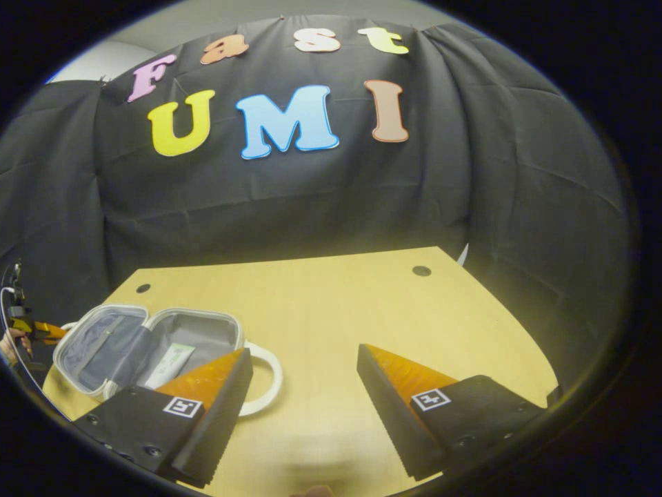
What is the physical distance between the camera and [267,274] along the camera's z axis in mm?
630

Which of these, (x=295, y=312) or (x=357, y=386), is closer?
(x=357, y=386)

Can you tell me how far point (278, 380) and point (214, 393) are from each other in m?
0.220

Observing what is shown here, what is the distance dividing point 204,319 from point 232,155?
68.2 centimetres

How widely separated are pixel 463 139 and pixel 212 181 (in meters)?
1.063

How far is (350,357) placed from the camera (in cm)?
35.8

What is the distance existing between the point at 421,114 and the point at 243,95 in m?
0.711

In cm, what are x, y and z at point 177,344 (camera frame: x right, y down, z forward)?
(-31.6, 23.1, 34.2)

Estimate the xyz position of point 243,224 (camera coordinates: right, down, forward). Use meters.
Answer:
(-0.342, -0.109, 0.824)

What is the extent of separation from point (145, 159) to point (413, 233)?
123.0 centimetres

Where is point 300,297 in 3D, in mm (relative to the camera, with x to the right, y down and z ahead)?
(-74, 136, 529)

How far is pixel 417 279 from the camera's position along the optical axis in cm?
58.7

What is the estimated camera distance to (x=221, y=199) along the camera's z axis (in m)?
0.777

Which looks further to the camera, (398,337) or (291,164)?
(291,164)

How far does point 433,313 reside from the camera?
452 mm

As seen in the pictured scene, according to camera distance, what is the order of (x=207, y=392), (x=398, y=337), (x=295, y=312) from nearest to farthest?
(x=207, y=392) → (x=398, y=337) → (x=295, y=312)

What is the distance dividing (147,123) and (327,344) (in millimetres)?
1192

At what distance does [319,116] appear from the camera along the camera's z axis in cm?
68.7

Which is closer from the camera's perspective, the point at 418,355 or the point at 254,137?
the point at 418,355

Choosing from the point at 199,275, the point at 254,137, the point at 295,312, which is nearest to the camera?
the point at 295,312

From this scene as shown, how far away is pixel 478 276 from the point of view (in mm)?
816

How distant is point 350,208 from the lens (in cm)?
82.8

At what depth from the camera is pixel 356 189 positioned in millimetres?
802
